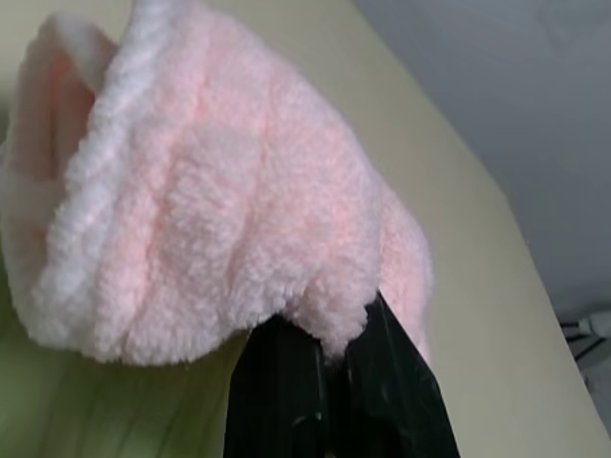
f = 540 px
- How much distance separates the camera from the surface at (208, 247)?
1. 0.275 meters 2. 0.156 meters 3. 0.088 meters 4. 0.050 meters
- 3. 0.088 meters
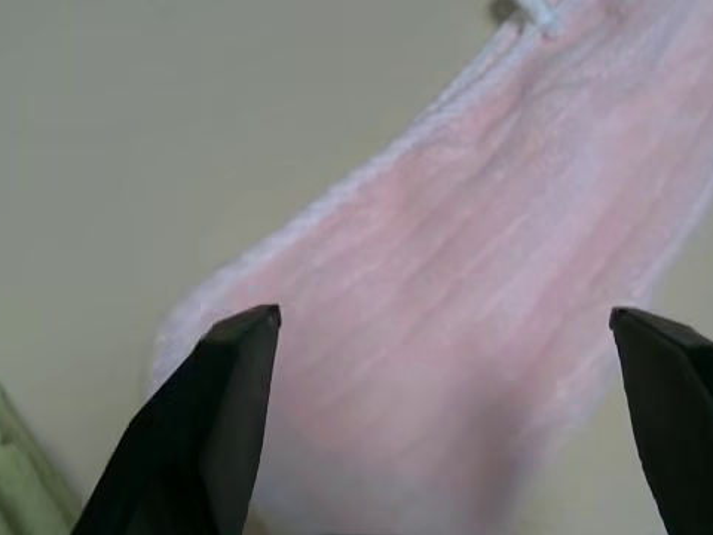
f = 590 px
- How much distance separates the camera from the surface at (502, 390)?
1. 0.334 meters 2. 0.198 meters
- 2. 0.198 meters
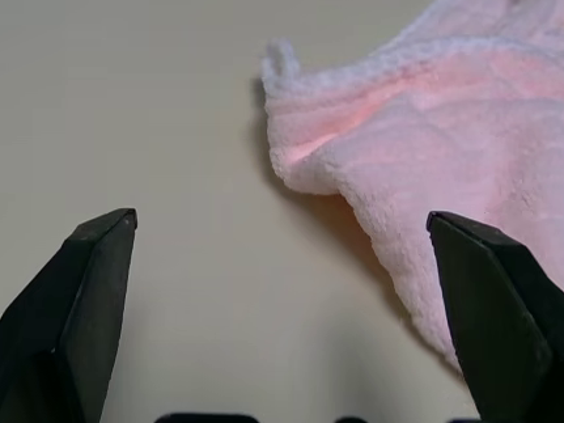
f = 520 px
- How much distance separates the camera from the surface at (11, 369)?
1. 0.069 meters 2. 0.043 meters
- 1. 0.069 meters
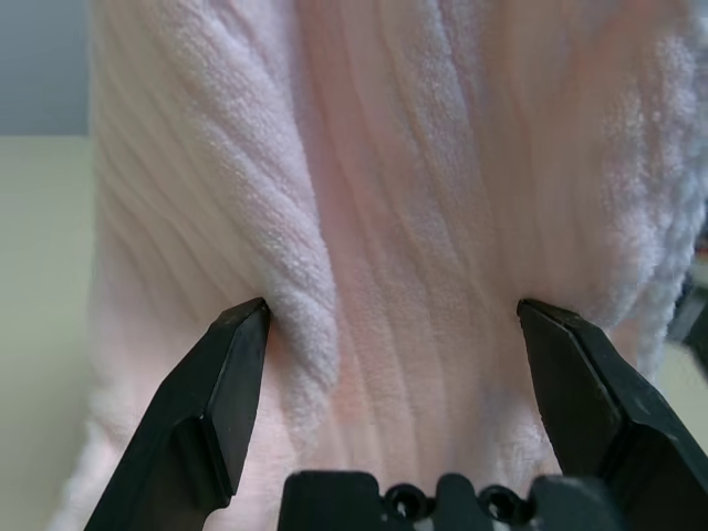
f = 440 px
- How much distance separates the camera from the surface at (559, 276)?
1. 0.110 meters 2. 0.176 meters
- 1. 0.110 meters
